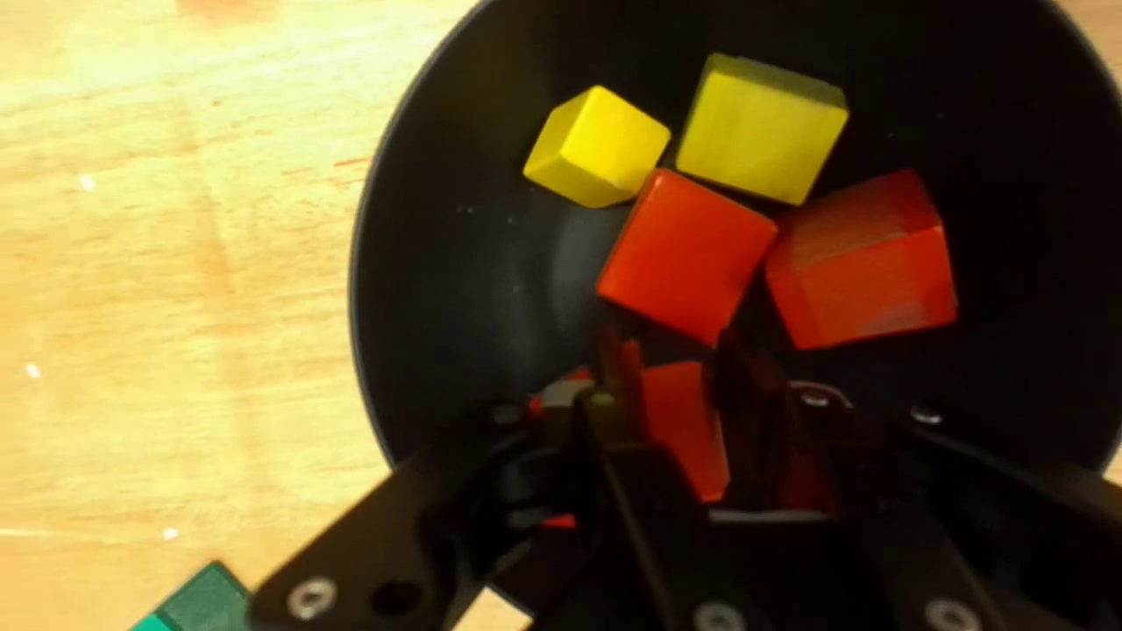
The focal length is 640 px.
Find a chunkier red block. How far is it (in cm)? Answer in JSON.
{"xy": [862, 263], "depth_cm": 15.7}
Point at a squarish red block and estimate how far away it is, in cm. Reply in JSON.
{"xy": [688, 254], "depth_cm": 16.2}
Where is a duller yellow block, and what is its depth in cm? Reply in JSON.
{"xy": [762, 126], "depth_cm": 16.1}
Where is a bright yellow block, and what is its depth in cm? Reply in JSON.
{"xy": [600, 150], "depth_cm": 16.2}
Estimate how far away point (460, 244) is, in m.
0.18
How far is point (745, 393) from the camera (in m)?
0.15
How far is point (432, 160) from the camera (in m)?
0.15
